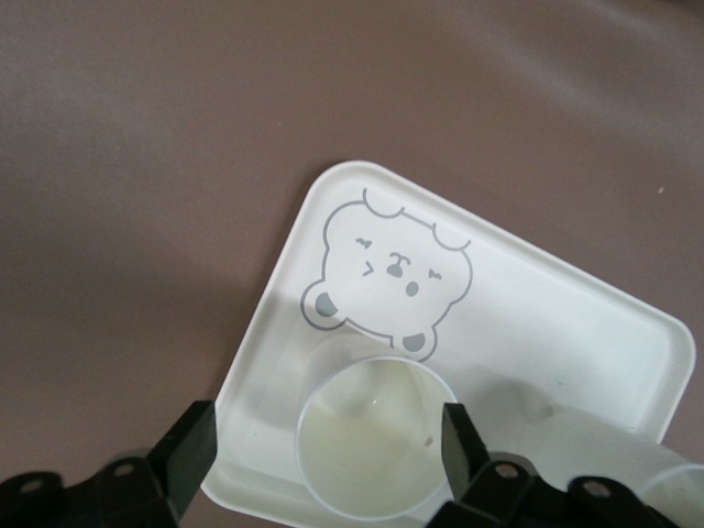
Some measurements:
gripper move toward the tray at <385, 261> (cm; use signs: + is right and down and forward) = (2.9, -5.8, 10.6)
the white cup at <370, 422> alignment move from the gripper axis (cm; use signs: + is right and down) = (1.9, 4.1)
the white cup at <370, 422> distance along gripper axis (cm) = 9.4
